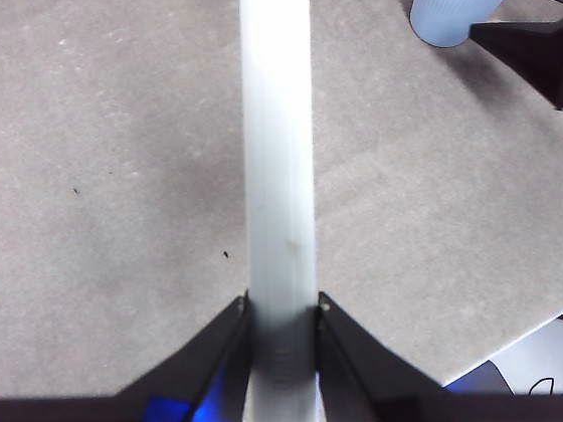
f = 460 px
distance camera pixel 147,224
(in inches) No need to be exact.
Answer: 13 inches
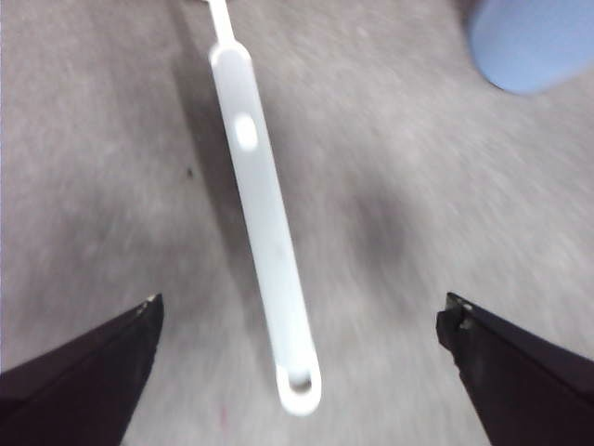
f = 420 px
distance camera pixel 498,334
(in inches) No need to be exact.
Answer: 4 inches
